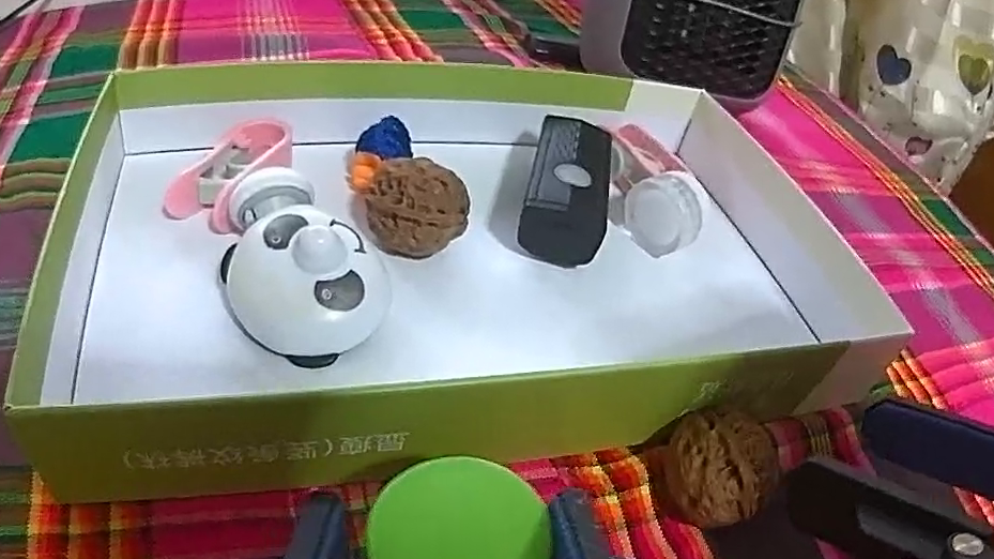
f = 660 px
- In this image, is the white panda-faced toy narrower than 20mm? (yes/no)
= no
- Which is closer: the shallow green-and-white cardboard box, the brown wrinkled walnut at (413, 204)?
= shallow green-and-white cardboard box
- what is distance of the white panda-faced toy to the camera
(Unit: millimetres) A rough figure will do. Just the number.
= 163
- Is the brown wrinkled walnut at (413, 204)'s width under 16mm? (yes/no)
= no
